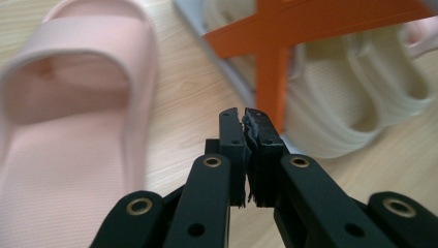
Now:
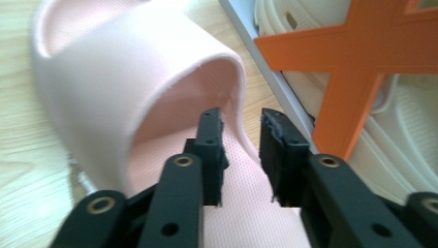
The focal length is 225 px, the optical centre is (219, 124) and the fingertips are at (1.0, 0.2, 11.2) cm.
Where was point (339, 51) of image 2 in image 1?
[257, 34]
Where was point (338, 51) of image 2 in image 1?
[256, 34]
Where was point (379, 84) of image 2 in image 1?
[287, 55]
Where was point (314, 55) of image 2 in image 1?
[243, 40]
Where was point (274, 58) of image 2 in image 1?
[219, 49]
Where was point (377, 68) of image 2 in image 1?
[280, 43]
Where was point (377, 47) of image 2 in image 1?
[277, 27]
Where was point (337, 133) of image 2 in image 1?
[270, 100]
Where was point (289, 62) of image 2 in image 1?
[230, 50]
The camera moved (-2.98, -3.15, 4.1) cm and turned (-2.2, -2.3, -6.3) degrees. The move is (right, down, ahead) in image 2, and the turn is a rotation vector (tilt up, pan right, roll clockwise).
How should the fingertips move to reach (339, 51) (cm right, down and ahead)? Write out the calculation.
Match in image 1: (257, 34)
Lens distortion: small
With the camera's turn undone = (257, 34) rotated by (2.2, 2.3, 6.3) degrees = (277, 28)
Disparity in x = 277 - 339 = -62 px
Pixels from centre = 277 - 219 = 58 px
Depth = (focal length × move right - pixels from centre × move ahead) / disparity = (225 × (-2.98) - 58 × 4.1) / (-62) = (-670.5 - 237.8) / (-62) = -908.3 / (-62) = 14.6 cm
Right of the camera = (x - centre x) × depth / focal length = (339 - 219) × 14.6 / 225 = 7.8 cm
Down from the camera = (y - centre y) × depth / focal length = (51 - 124) × 14.6 / 225 = -4.7 cm
From the fingertips = (right, down, depth) - fingertips = (7.8, -4.7, 14.6) - (1.0, 0.2, 11.2) = (6.8, -4.9, 3.4) cm
Between the fingers? no
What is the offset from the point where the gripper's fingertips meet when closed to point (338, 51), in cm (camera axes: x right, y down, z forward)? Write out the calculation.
Match in image 1: (256, 34)
Lens distortion: small
With the camera's turn undone = (256, 34) rotated by (2.2, 2.3, 6.3) degrees = (276, 28)
Disparity in x = 276 - 338 = -62 px
Pixels from centre = 276 - 219 = 57 px
Depth = (focal length × move right - pixels from centre × move ahead) / disparity = (225 × (-2.98) - 57 × 4.1) / (-62) = (-670.5 - 233.7) / (-62) = -904.2 / (-62) = 14.6 cm
Right of the camera = (x - centre x) × depth / focal length = (338 - 219) × 14.6 / 225 = 7.7 cm
Down from the camera = (y - centre y) × depth / focal length = (51 - 124) × 14.6 / 225 = -4.7 cm
From the fingertips = (right, down, depth) - fingertips = (7.7, -4.7, 14.6) - (1.0, 0.2, 11.2) = (6.7, -4.9, 3.4) cm
Between the fingers? no
